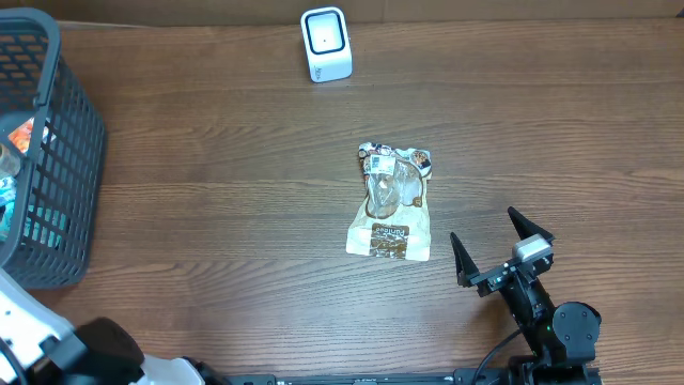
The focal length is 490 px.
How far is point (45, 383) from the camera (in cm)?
43.5
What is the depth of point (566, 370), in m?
0.646
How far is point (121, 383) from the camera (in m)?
0.462
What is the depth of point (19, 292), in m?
0.414
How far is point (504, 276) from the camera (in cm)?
67.6
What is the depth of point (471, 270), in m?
0.686
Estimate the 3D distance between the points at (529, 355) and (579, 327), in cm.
14.9
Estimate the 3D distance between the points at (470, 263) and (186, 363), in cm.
42.4
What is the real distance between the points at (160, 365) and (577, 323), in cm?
51.2
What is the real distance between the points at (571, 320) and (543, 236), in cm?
13.8
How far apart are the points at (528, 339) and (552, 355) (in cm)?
5.2
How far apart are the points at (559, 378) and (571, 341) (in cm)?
8.5
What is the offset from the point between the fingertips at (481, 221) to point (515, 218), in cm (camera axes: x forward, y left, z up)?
0.0, -5.2, 0.5
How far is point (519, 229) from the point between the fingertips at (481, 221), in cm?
6.0
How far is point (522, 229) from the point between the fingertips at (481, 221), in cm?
6.3
